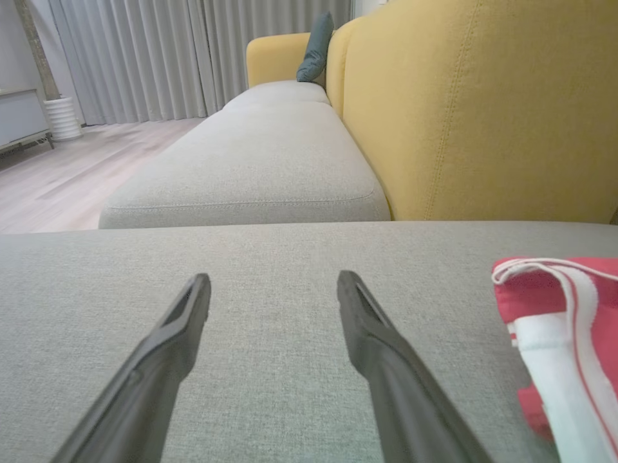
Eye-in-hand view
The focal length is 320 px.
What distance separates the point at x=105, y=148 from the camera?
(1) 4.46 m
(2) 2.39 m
2
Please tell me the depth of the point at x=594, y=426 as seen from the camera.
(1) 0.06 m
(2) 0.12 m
2
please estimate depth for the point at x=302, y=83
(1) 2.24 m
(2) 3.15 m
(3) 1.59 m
1
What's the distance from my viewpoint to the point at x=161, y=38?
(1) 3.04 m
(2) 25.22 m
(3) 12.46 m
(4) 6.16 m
1
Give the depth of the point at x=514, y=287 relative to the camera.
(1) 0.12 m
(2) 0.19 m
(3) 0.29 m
2
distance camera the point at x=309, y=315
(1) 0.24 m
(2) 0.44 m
1
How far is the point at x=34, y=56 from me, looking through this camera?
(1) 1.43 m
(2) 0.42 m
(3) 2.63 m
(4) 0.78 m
3
